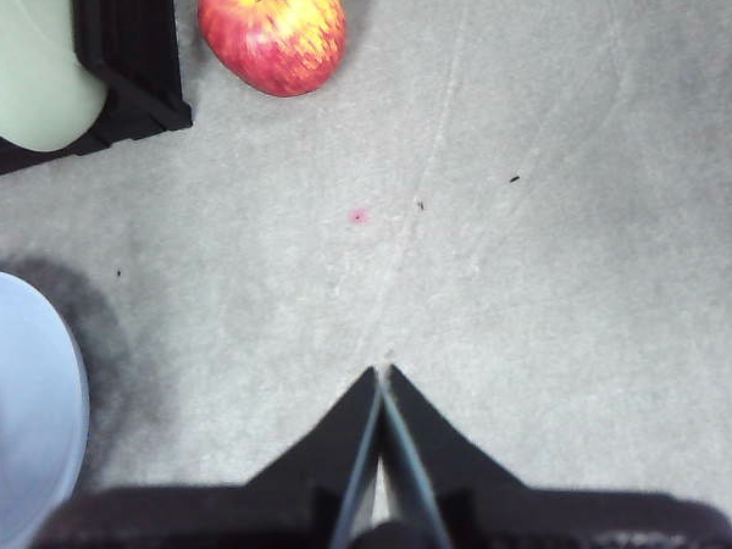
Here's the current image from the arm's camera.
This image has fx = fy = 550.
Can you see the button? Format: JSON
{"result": false}
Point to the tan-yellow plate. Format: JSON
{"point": null}
I'd like the distance from the camera to the apple. Report lengths in cm. A rough figure will do. Format: JSON
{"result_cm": 28}
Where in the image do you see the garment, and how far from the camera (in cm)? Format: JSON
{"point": null, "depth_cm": null}
Measure the straight-line distance from the surface at (311, 12) to the surface at (203, 258). Report lengths in cm. A rough figure will do. Format: JSON
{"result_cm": 16}
If I'm looking through this camera, how far away is the surface at (312, 343) (cm)? A rough figure will do. Format: JSON
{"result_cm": 32}
